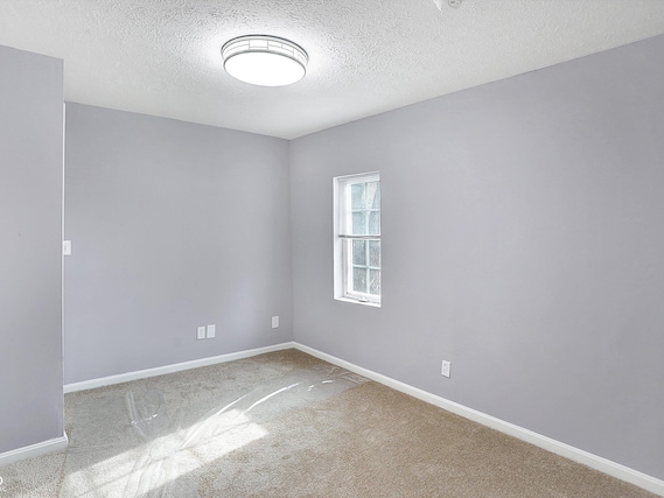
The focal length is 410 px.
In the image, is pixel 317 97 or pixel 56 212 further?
pixel 317 97

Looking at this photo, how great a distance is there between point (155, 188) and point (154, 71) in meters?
1.35

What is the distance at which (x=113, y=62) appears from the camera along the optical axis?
8.52 feet

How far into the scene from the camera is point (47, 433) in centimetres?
253

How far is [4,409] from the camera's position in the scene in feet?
7.89

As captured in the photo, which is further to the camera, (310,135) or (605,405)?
(310,135)

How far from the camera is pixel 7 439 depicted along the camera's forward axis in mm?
2411

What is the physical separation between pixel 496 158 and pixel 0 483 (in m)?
3.42

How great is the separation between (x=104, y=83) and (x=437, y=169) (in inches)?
97.6

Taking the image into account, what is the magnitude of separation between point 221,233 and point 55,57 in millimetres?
2042

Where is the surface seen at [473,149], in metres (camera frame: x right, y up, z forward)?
(1.00, 0.70, 2.91)

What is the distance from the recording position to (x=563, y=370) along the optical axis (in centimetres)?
244

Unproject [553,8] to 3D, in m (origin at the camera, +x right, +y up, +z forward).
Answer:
(1.03, 1.11, 1.89)

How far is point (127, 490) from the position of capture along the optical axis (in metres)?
2.12

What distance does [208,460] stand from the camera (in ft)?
7.90

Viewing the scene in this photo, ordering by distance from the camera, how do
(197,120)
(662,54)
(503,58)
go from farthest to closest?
1. (197,120)
2. (503,58)
3. (662,54)

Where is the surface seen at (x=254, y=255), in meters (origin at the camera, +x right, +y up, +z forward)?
(-0.83, -0.07, 4.49)

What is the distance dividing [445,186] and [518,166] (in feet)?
1.89

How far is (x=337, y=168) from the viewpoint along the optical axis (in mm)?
4097

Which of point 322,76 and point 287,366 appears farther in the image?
point 287,366

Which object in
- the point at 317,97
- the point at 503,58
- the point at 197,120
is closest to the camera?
the point at 503,58

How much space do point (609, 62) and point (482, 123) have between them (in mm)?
791

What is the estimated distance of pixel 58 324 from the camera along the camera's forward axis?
2588 mm
